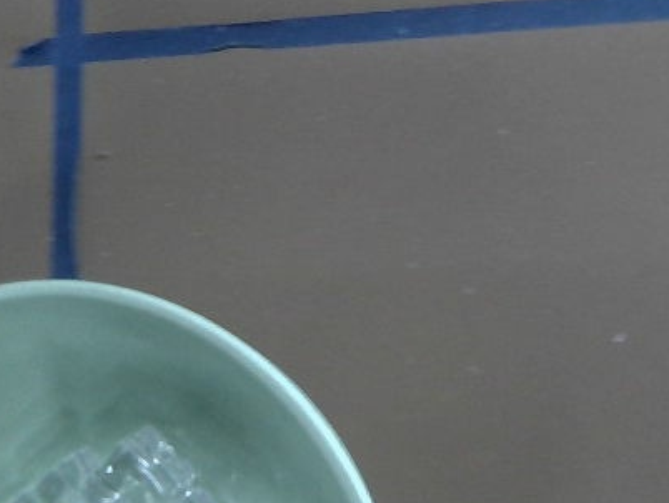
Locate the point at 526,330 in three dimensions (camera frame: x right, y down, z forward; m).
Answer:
(0.061, 0.025, 0.246)

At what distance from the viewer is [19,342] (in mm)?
198

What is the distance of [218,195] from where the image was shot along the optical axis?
25.4 cm

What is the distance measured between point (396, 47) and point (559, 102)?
2.20 inches

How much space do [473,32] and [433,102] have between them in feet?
0.09

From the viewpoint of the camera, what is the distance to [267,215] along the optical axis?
0.830ft

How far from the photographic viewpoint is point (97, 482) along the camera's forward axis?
0.21 meters

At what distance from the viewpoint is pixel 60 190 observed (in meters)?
0.26

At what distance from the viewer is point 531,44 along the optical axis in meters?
0.25

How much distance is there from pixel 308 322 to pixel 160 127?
8.2 centimetres

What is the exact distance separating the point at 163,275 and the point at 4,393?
0.224 ft

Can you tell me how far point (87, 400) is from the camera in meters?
0.21

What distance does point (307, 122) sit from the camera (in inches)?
9.95

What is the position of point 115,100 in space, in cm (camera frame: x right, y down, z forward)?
(-7.4, -5.1, 25.8)

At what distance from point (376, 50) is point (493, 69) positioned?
0.04 meters

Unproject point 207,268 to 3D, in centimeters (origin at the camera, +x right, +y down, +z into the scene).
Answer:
(-4.2, 0.6, 25.4)

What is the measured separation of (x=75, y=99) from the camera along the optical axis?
259 millimetres

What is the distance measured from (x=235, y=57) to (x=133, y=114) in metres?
0.04
